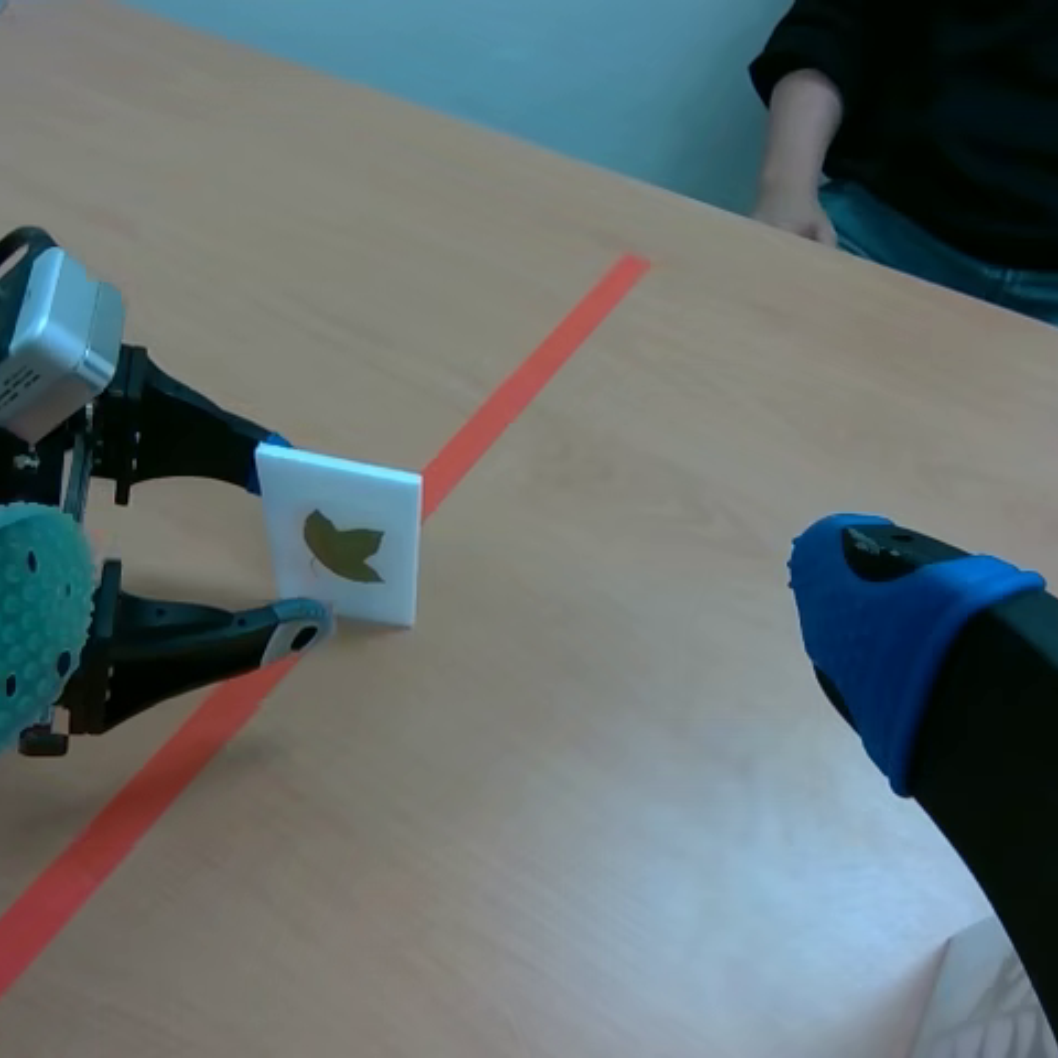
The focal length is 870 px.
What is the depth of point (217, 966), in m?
0.294
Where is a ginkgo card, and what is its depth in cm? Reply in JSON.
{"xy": [340, 516], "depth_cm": 33.8}
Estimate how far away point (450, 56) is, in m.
1.052
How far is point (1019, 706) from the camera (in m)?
0.079
